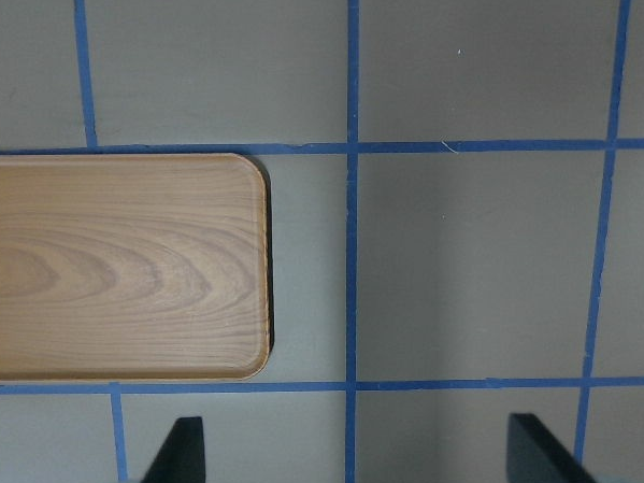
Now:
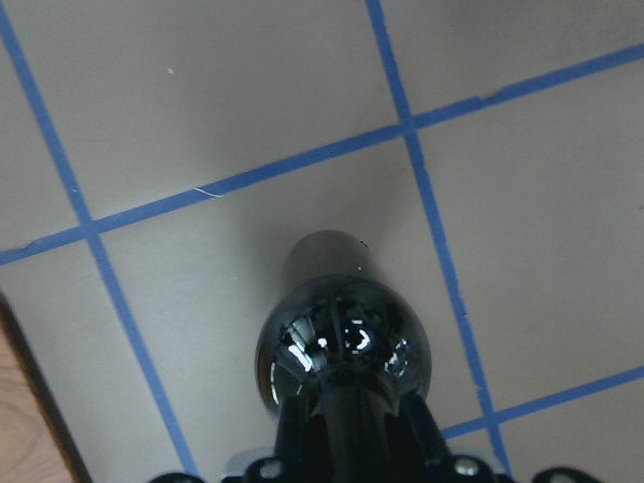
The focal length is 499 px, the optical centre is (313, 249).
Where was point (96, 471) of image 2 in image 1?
[282, 332]
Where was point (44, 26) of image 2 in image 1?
out of view
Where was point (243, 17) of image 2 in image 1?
[525, 27]
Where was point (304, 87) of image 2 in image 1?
[549, 92]
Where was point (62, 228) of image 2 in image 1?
[334, 141]
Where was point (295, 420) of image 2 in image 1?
on the gripper
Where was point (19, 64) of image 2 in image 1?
[351, 7]
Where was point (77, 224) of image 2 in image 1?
[346, 141]
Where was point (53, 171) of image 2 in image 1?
[343, 95]
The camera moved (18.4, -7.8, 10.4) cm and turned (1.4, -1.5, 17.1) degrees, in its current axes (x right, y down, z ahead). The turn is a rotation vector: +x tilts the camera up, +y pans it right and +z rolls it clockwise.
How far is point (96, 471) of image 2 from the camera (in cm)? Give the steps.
Match in image 1: (282, 332)
Lens distortion: small
Corrected for the turn = (282, 332) rotated by (-1.4, 1.5, -17.1) degrees = (322, 348)
Shift in x = 322 - 96 = 226 px
Pixels from centre = 322 - 313 = 9 px
Depth = (focal length · move right - pixels from centre · move ahead) / shift = (499 · 18.4 - 9 · 10.4) / 226 = (9181.6 - 93.6) / 226 = 9088 / 226 = 40.2 cm
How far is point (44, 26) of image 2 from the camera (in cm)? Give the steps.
Match in image 1: out of view, so can't triangulate
Depth by eye ≈ 33.7 cm
